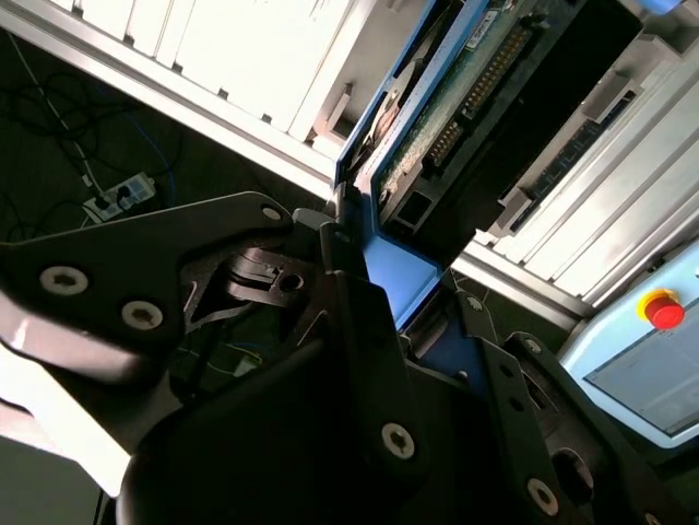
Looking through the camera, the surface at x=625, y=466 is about 90 millimeters away.
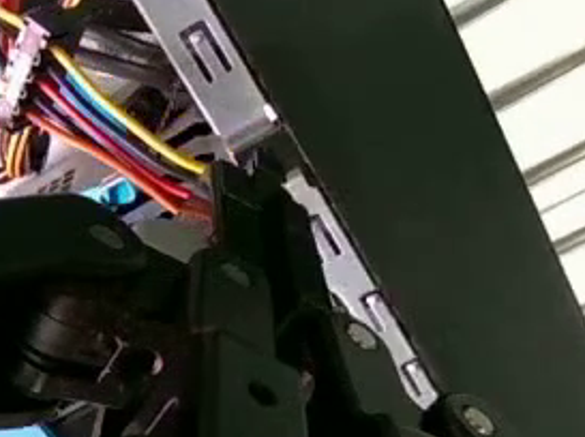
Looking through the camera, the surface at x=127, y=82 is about 311 millimeters away.
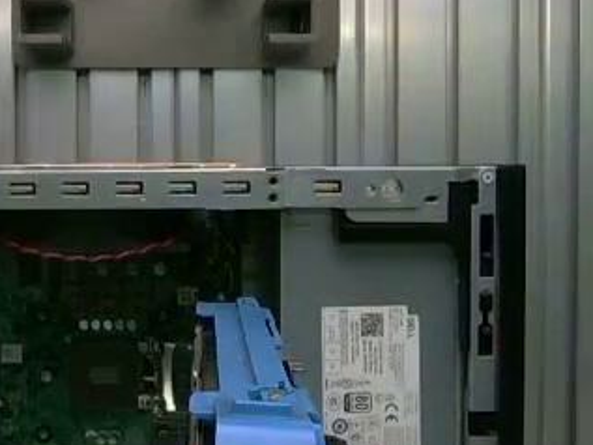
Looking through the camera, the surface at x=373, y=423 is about 334 millimeters away.
